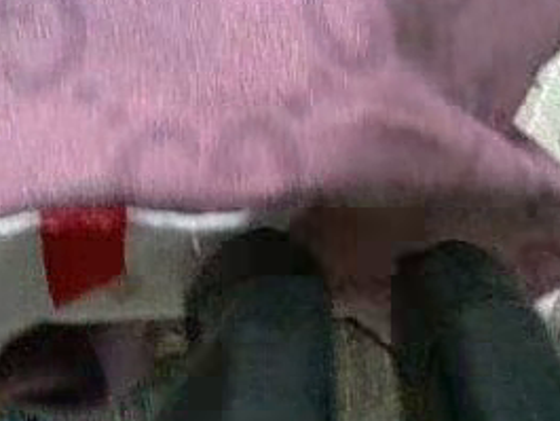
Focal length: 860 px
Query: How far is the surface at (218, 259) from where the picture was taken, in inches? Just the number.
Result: 3.4
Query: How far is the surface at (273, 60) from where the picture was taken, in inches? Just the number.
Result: 3.5
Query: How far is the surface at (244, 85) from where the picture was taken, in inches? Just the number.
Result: 3.4
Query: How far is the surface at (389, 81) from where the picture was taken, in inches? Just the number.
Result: 3.6
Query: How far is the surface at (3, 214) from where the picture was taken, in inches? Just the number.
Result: 3.2
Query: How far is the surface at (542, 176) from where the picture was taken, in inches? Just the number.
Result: 4.5
